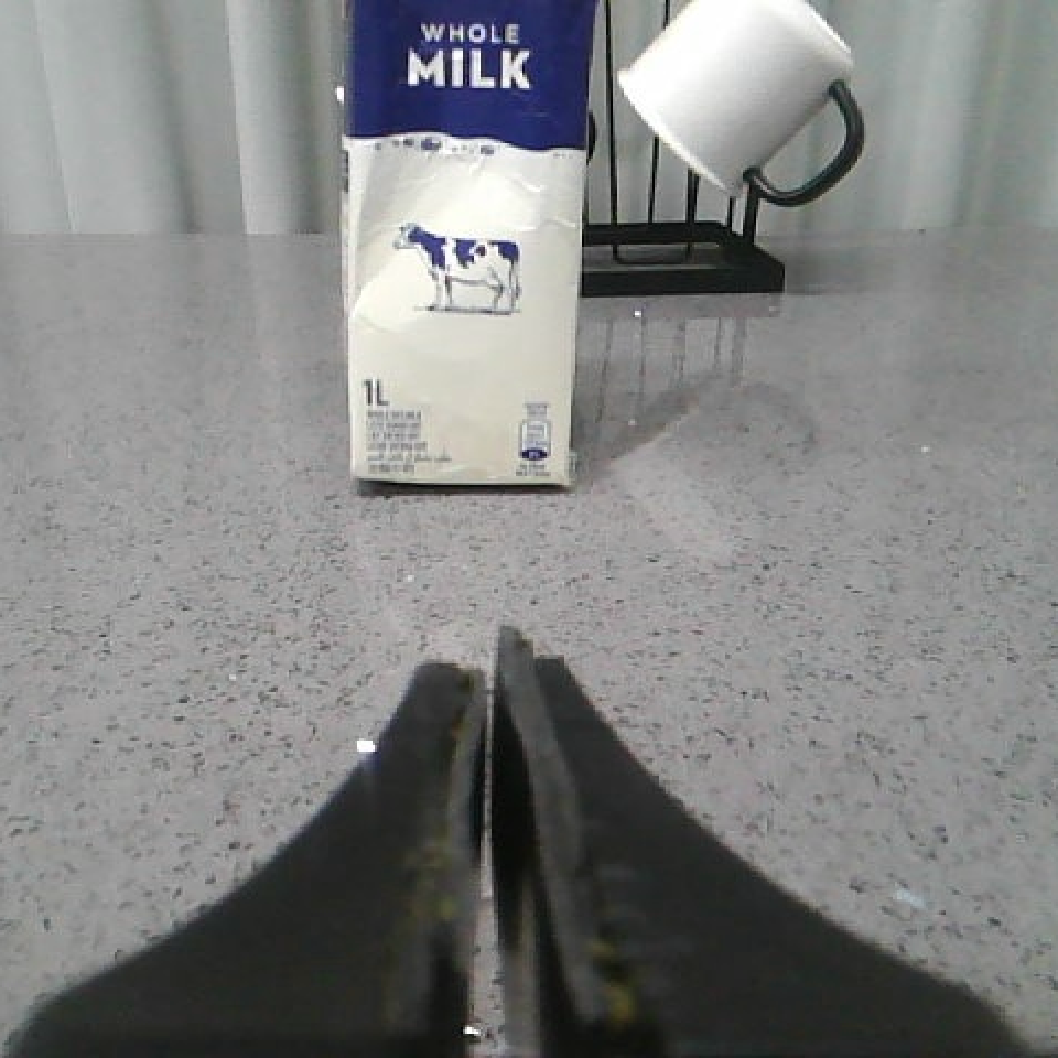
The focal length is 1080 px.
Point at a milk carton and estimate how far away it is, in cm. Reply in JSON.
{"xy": [466, 89], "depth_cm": 31.4}
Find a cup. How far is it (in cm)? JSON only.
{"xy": [730, 82], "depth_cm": 52.7}
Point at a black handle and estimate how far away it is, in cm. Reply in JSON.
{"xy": [851, 148], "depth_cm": 54.3}
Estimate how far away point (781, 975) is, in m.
0.06
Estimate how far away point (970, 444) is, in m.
0.41
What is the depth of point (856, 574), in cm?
31.5
